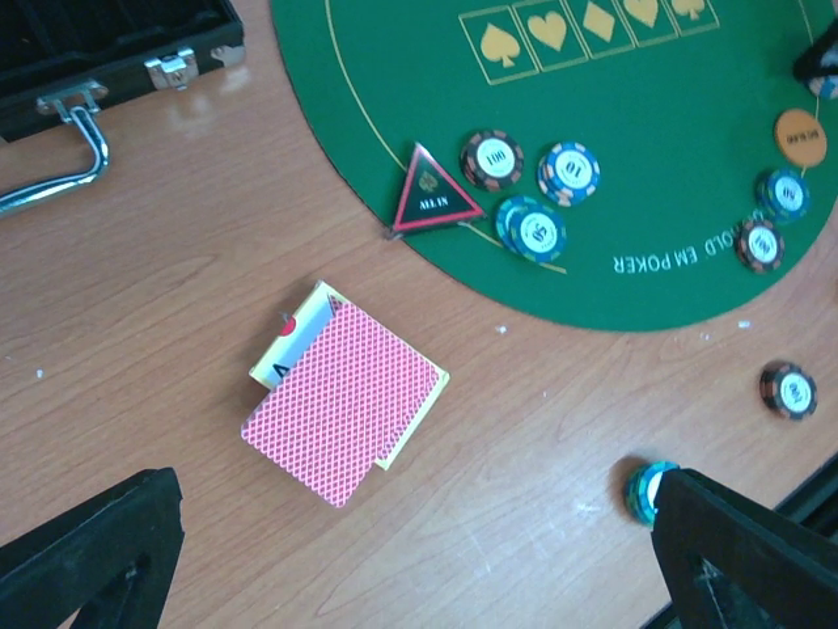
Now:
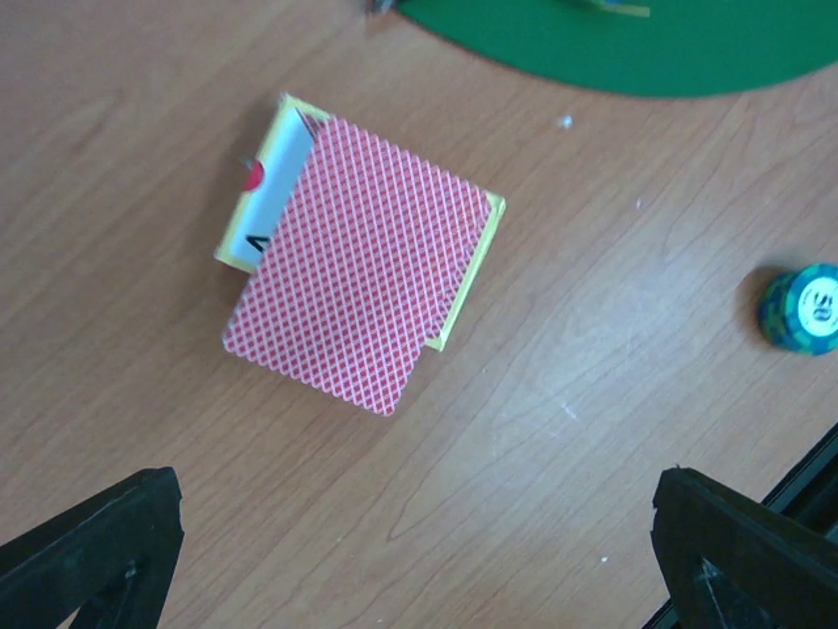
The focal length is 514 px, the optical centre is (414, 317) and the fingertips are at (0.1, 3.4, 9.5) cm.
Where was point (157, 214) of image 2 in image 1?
[216, 336]
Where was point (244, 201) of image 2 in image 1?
[278, 341]
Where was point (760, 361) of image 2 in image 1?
[623, 528]
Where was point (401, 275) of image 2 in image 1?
[369, 411]
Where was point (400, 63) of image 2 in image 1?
[398, 272]
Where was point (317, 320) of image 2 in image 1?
[307, 429]
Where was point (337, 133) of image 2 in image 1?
[348, 312]
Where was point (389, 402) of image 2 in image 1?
[342, 498]
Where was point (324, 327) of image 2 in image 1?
[310, 435]
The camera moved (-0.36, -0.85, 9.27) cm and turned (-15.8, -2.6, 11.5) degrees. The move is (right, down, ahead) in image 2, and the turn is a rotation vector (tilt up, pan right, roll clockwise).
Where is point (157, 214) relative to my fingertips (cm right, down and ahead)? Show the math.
Match in image 1: (216, 336)
Lens distortion: small
Without the rotation = (216, 336) rotated by (15.8, 2.6, -11.5) degrees = (233, 231)
Shift in x = 233 - 157 = 76 px
Pixels from centre = 233 - 414 = -181 px
Depth = (focal length × move right - pixels from centre × move ahead) / shift = (514 × (-0.36) - (-181) × 9.27) / 76 = (-185.04 - (-1677.87)) / 76 = 1492.83 / 76 = 19.6 cm
Right of the camera = (x - centre x) × depth / focal length = (157 - 414) × 19.6 / 514 = -9.8 cm
Down from the camera = (y - centre y) × depth / focal length = (214 - 317) × 19.6 / 514 = -3.9 cm
From the fingertips = (right, down, depth) - fingertips = (-9.8, -3.9, 19.6) - (0.1, 3.4, 9.5) = (-9.9, -7.3, 10.1) cm
Would closing now pinch that exact spot? no
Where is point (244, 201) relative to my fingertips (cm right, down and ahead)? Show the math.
Match in image 1: (278, 341)
Lens distortion: small
Without the rotation = (278, 341) rotated by (15.8, 2.6, -11.5) degrees = (294, 224)
Shift in x = 294 - 244 = 50 px
Pixels from centre = 294 - 414 = -120 px
Depth = (focal length × move right - pixels from centre × move ahead) / shift = (514 × (-0.36) - (-120) × 9.27) / 50 = (-185.04 - (-1112.4)) / 50 = 927.36 / 50 = 18.5 cm
Right of the camera = (x - centre x) × depth / focal length = (244 - 414) × 18.5 / 514 = -6.1 cm
Down from the camera = (y - centre y) × depth / focal length = (201 - 317) × 18.5 / 514 = -4.2 cm
From the fingertips = (right, down, depth) - fingertips = (-6.1, -4.2, 18.5) - (0.1, 3.4, 9.5) = (-6.2, -7.6, 9.0) cm
Would closing now pinch that exact spot? no
